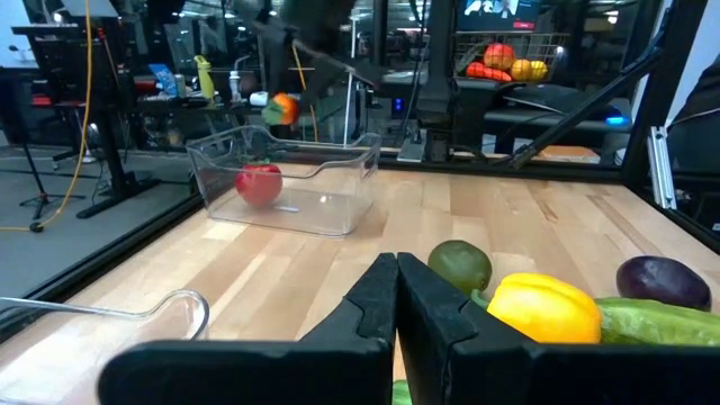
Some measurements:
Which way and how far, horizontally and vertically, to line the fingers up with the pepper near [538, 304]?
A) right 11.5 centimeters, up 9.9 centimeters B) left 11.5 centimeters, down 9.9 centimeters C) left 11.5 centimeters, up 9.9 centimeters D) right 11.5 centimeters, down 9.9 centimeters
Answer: D)
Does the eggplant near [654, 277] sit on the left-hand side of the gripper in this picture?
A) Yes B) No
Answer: B)
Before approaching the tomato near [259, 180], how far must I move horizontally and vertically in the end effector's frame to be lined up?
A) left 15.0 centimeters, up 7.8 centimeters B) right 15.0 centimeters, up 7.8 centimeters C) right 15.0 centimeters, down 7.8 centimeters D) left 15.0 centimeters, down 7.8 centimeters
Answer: D)
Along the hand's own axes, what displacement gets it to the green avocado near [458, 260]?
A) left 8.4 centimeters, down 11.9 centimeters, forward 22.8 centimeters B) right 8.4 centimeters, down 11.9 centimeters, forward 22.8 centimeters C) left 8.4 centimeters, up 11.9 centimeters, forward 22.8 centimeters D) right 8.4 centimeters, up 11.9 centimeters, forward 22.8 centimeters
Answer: B)
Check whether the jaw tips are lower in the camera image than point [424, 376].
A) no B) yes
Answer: A)
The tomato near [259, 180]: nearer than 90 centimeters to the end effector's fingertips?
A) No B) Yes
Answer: B)
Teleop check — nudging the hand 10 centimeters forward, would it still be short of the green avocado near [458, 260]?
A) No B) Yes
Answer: B)
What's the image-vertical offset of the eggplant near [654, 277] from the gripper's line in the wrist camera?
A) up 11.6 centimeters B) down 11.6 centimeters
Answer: B)
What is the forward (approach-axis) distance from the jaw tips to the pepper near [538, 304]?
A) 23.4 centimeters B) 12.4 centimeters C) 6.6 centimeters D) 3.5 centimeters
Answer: B)
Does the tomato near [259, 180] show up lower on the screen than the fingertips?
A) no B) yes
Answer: A)
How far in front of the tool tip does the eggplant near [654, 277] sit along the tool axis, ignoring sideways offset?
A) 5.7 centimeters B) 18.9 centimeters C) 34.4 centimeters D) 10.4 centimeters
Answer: B)
